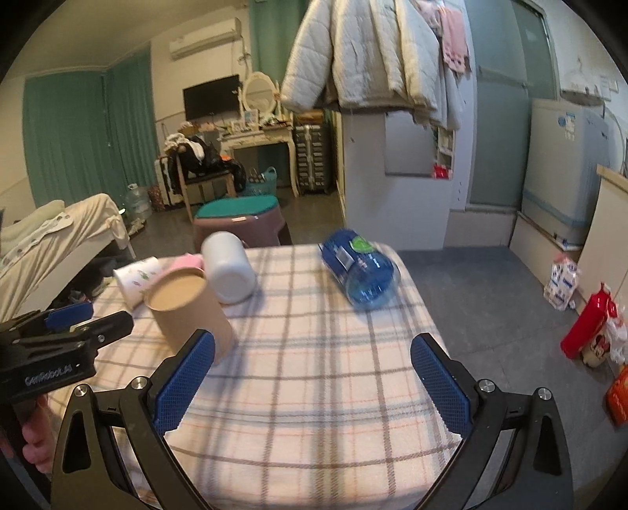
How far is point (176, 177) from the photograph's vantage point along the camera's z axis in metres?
1.602

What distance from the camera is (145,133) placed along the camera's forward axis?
2347mm

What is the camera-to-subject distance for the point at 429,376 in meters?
0.085

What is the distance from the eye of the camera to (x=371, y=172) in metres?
1.117

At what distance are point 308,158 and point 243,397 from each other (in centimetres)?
223.3

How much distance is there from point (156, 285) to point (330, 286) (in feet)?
0.750

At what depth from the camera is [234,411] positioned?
18.8cm

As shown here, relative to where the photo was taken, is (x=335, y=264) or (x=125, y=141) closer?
(x=335, y=264)

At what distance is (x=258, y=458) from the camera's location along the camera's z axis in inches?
5.89

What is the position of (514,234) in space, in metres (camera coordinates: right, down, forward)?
(1.377, -0.198, 1.227)

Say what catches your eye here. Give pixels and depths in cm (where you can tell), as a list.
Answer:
- white air conditioner (206, 39)
- black wall-mounted television (212, 96): 207.3 cm
- oval mirror (260, 93)
- pale plaid cloth (314, 372): 22.5 cm
- white washing machine (565, 165)

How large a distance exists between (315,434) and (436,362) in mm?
146

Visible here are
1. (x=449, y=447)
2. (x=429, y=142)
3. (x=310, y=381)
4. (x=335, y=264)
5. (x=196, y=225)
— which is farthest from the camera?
(x=429, y=142)

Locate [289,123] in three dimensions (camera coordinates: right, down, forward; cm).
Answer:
(-23.2, -135.2, 204.5)

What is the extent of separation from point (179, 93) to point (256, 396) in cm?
327.7

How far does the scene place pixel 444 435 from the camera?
5.82 inches

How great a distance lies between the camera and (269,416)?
0.608ft

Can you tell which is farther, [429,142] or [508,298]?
[429,142]
